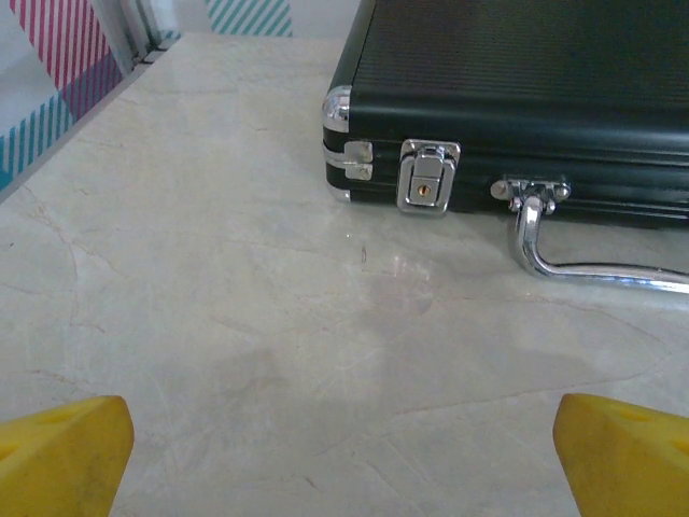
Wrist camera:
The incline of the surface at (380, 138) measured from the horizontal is 87°.
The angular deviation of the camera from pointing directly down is 41°.
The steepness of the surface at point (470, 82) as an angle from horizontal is 0°.
